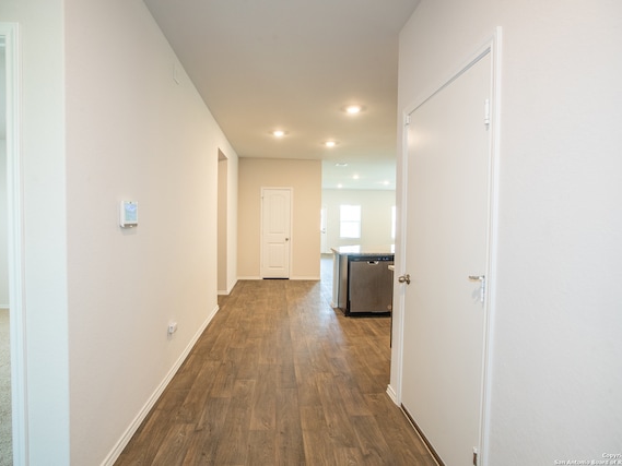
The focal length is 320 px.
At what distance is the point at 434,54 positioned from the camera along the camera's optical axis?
1.80 meters

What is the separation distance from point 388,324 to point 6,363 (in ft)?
13.0

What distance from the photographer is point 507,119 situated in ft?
3.98

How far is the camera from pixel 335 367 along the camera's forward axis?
282 centimetres

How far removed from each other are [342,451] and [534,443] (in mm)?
1022

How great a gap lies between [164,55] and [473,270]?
2460 millimetres

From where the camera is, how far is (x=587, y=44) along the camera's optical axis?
0.90 metres

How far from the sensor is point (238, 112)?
3.93m

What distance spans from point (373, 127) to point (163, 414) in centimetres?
410

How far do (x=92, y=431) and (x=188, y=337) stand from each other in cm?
160

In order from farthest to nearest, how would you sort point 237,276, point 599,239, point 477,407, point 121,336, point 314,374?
point 237,276
point 314,374
point 121,336
point 477,407
point 599,239

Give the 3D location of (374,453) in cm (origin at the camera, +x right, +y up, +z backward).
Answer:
(34, -120, -175)

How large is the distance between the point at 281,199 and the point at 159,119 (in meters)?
4.73

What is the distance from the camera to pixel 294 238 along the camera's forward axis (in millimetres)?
6983

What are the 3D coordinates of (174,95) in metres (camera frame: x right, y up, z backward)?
(-1.10, 1.10, -2.51)

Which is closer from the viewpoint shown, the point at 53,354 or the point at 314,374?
the point at 53,354

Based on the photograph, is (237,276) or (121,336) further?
(237,276)

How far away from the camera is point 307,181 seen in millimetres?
6971

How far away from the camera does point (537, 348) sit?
107 centimetres

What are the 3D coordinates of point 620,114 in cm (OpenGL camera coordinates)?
(75, 29, -81)

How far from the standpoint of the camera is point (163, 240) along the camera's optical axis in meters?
2.30

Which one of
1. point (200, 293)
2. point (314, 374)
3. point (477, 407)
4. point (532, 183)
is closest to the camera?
point (532, 183)
